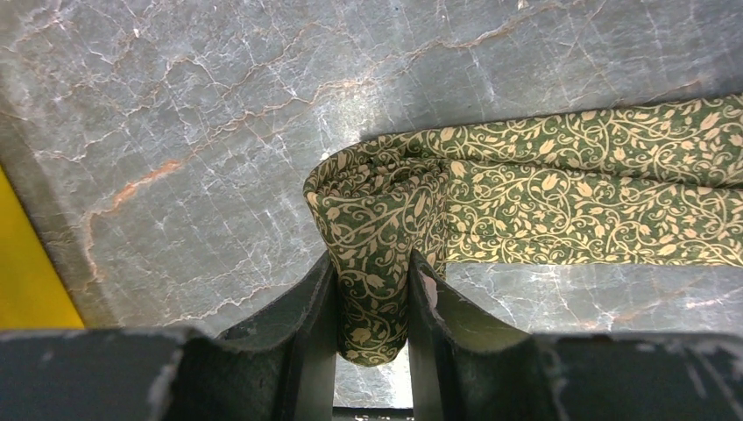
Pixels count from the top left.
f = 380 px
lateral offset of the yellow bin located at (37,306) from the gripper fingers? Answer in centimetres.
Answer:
Probably 19.9 cm left.
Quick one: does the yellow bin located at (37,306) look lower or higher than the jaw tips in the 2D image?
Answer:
In the 2D image, the yellow bin located at (37,306) appears lower than the jaw tips.
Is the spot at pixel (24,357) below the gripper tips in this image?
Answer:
Yes.
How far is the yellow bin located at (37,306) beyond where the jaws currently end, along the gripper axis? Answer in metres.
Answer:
About 0.018 m.
